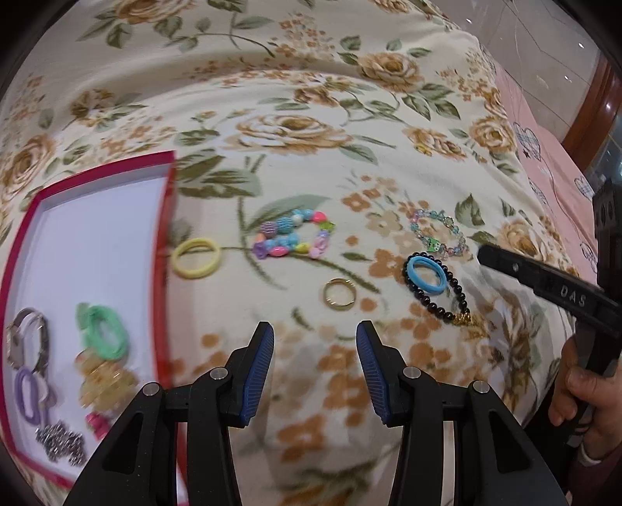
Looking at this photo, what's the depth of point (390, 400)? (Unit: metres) 0.067 metres
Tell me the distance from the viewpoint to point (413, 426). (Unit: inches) 2.0 inches
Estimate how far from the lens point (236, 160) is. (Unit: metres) 0.235 metres
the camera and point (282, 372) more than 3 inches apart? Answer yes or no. yes
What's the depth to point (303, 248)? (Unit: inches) 7.2 inches
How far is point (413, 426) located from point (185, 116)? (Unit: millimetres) 413 millimetres
